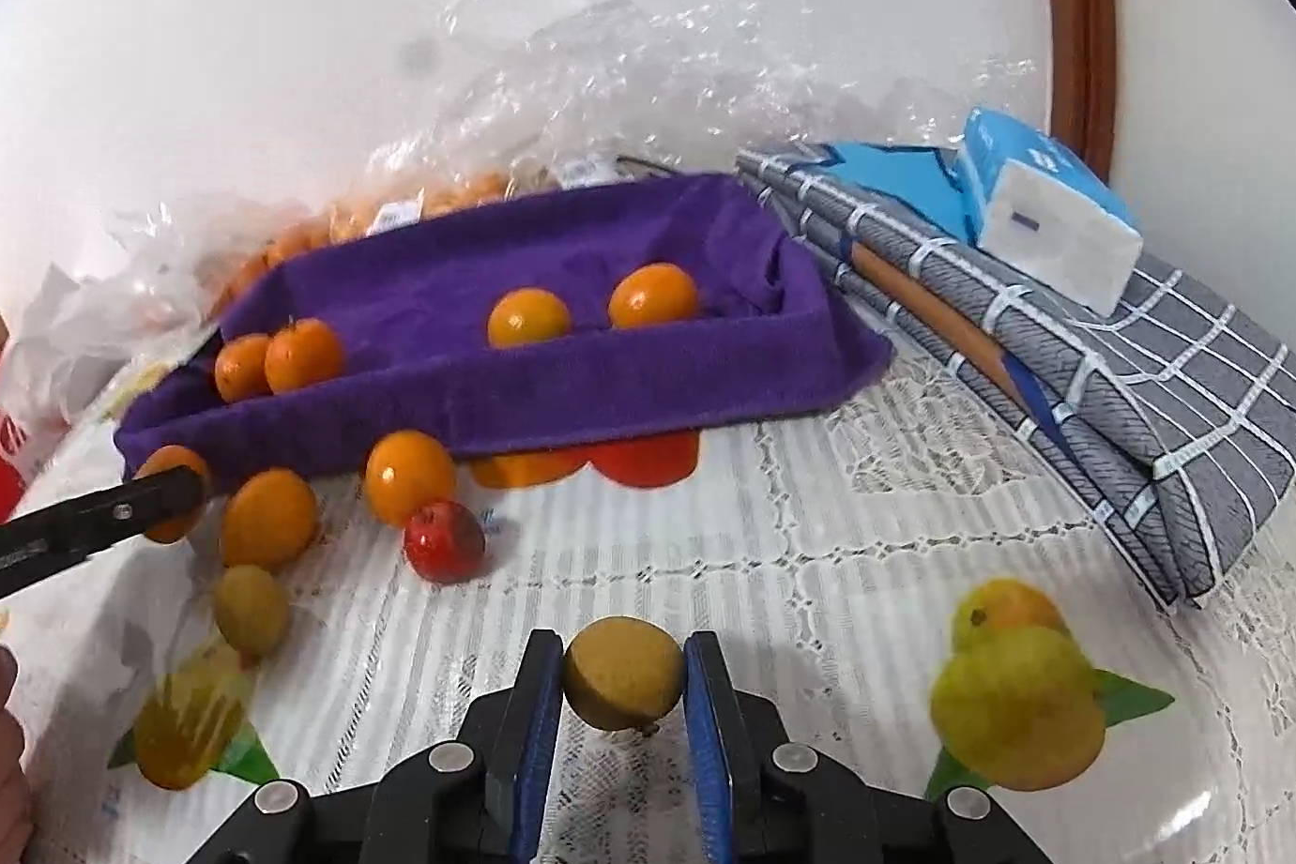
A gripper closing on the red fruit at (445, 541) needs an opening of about 1 in.
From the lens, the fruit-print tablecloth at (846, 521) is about 7 in away.
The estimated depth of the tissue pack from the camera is 8 in.
